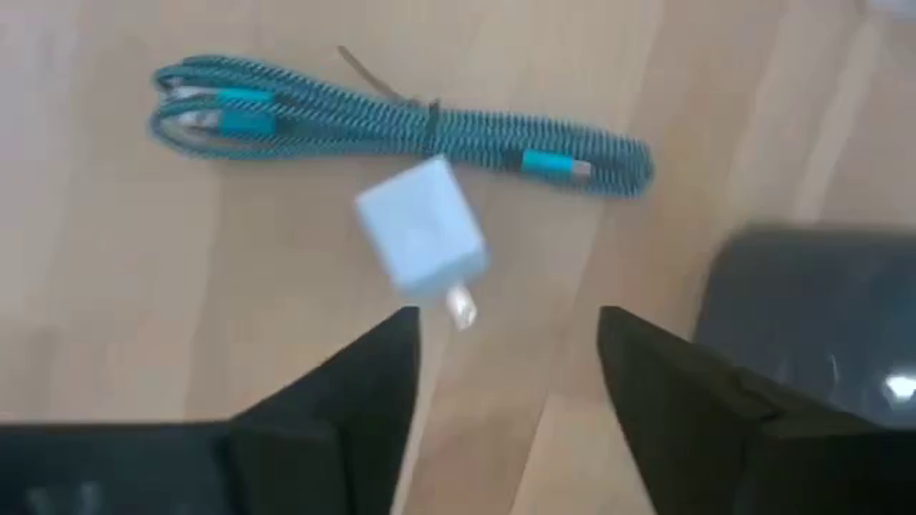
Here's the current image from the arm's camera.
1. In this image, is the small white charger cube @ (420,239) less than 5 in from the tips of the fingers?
Yes
